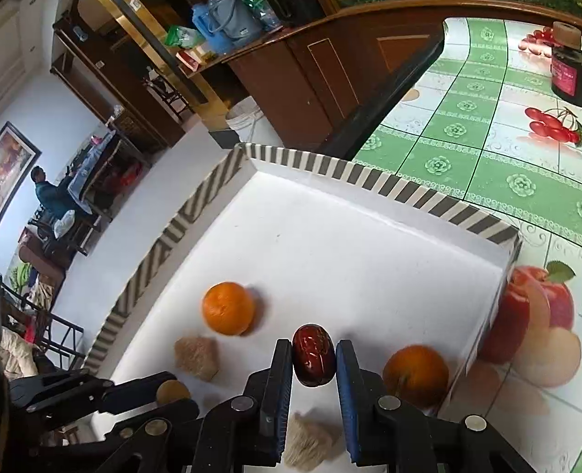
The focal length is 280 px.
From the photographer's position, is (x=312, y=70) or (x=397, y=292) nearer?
(x=397, y=292)

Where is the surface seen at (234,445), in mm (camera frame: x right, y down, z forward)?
(-15, 52, 57)

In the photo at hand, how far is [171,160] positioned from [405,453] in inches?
130.07

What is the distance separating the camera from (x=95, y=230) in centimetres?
314.5

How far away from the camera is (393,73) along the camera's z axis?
31.5cm

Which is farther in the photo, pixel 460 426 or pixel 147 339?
pixel 147 339

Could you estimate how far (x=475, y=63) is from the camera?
267 millimetres

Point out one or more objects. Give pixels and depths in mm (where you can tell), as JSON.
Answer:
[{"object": "tray", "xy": [352, 236], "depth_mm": 183}, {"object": "dark jar", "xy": [573, 71]}, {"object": "green checked tablecloth", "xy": [535, 190], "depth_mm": 144}, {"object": "dark red jujube", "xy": [313, 354], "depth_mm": 109}]

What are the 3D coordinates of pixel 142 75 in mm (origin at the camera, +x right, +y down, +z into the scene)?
(-2132, -2389, 3189)

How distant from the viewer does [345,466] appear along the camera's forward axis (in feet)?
0.347

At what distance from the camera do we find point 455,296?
0.133 metres

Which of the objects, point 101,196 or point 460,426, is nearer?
point 460,426

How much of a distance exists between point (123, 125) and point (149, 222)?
1819 mm

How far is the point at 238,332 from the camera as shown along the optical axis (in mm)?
166

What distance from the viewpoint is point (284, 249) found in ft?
0.658

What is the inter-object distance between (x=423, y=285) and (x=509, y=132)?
17.3 cm

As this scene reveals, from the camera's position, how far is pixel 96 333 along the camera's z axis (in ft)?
6.055

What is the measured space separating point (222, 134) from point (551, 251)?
86.41 inches
